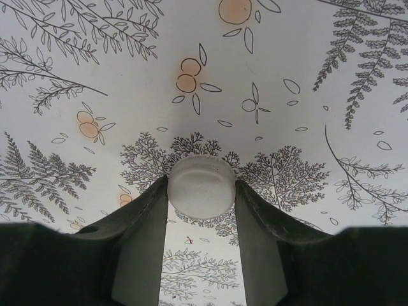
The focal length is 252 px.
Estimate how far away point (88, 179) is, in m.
0.158
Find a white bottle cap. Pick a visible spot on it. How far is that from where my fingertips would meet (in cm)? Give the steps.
Where the fingertips would meet: pixel (202, 184), depth ≈ 14.9 cm
White bottle cap: pixel (202, 185), depth ≈ 13.5 cm
Ahead = object depth − fingertip depth = 13.5 − 14.9 = -1.4 cm
Right of the fingertips ≈ 0.0 cm
Down from the fingertips ≈ -0.1 cm
Straight-line distance = √(ahead² + right² + down²) = √((-1.4)² + 0.0² + (-0.1)²) = 1.4 cm
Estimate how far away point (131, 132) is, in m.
0.135
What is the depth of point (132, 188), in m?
0.160
